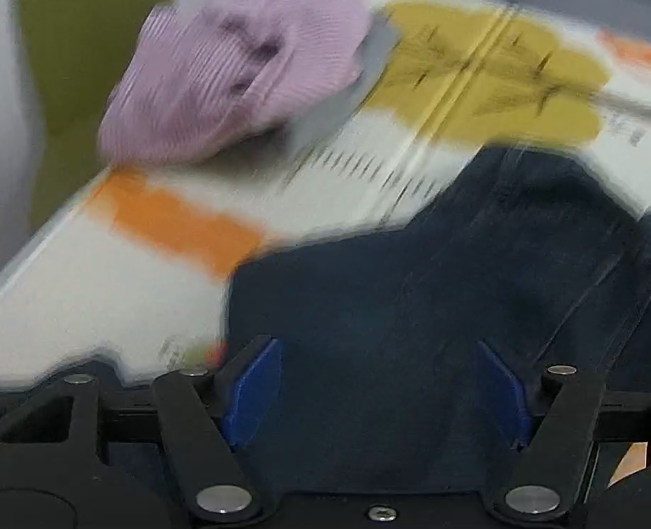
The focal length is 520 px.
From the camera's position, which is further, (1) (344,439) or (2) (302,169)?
(2) (302,169)

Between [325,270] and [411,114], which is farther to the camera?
[411,114]

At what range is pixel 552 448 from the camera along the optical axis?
0.210ft

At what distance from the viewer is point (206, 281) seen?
0.426 metres

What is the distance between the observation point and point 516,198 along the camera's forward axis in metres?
0.415

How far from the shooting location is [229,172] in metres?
0.504

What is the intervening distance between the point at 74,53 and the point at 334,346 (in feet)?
3.554

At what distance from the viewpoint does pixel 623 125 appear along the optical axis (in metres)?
0.522

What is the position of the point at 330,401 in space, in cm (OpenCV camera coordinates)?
(0.2, 8.6, 32.0)

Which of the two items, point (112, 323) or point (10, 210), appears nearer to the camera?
point (112, 323)

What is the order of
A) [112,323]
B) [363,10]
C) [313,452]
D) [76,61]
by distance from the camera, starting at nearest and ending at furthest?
[313,452], [112,323], [363,10], [76,61]

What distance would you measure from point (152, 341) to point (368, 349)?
0.174m

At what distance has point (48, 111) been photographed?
1.120 metres

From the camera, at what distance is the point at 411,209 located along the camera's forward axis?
0.463 m

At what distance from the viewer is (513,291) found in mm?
362

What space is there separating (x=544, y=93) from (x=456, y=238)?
29.2 centimetres

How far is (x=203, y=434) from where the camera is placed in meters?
0.073

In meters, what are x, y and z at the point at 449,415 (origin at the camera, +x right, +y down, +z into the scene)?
(0.075, 0.095, 0.308)

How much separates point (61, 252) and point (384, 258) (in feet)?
1.006

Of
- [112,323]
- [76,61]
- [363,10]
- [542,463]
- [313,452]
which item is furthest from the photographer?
[76,61]

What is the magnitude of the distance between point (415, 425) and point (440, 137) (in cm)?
32.3

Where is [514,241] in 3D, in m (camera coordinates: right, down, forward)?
(0.148, -0.017, 0.391)

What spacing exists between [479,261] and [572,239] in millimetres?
78
